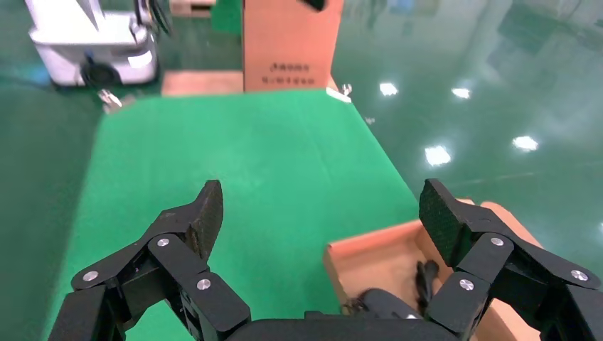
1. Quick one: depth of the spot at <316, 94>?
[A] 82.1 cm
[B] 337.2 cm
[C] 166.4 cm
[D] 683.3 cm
[A] 82.1 cm
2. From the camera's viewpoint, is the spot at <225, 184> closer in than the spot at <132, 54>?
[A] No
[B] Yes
[B] Yes
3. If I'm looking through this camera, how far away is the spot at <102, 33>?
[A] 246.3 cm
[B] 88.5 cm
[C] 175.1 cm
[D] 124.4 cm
[C] 175.1 cm
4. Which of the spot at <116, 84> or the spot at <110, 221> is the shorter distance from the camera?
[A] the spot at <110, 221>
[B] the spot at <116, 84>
[A] the spot at <110, 221>
